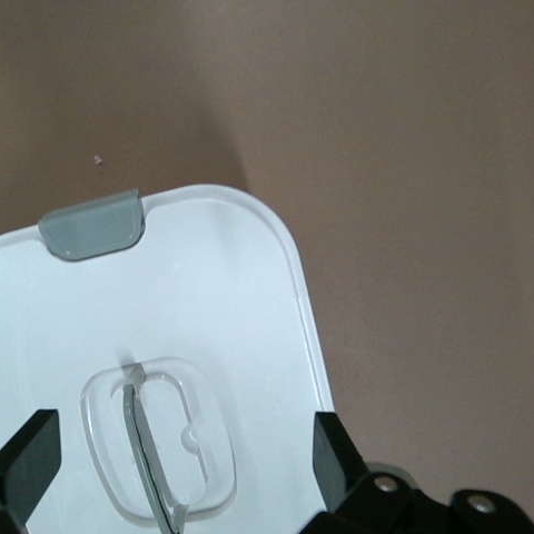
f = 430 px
> Reading the image from its left edge, does the grey clip near (x=105, y=225) come later than the white lid near (x=206, y=297)?
No
> If the arms must not cross, with one working from the image's left and the other from its right, which object goes to the right arm, the white lid near (x=206, y=297) or the grey clip near (x=105, y=225)?
The white lid
